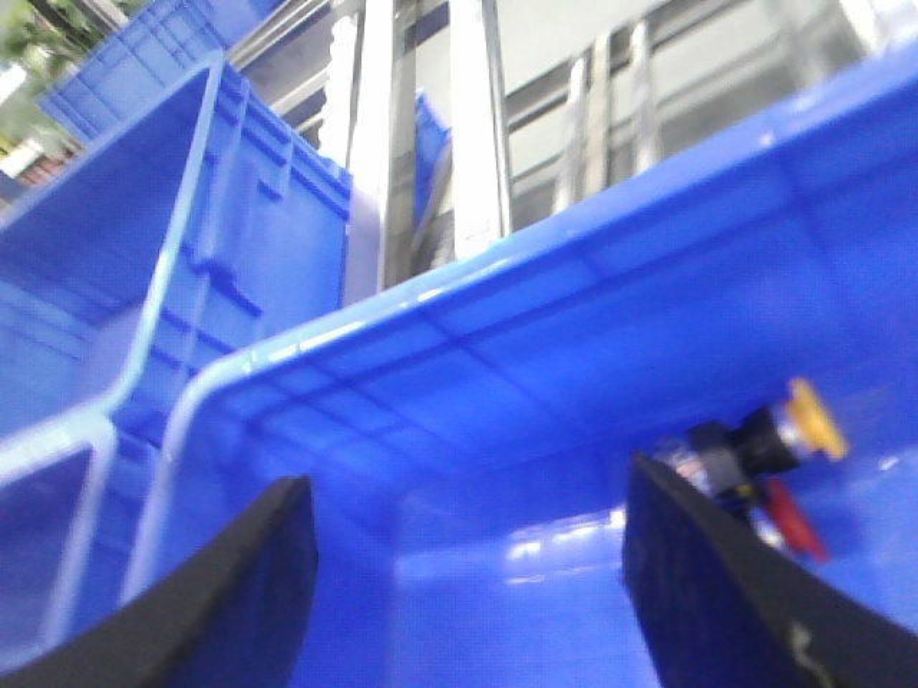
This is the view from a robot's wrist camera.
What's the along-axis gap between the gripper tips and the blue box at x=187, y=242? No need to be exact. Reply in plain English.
Moving straight along its axis, the tool tip reaches the level of the blue box at x=187, y=242 after 33cm.
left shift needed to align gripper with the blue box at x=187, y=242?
yep
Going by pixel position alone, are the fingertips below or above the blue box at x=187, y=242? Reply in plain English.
The fingertips appear below the blue box at x=187, y=242 in the 2D image.
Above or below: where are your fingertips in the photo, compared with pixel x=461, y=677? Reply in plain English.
In the photo, the fingertips are above pixel x=461, y=677.
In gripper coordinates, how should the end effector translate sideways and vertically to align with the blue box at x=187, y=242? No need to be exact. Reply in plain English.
The in-plane displacement from the gripper axis to the blue box at x=187, y=242 amounts to 17cm left and 4cm down.
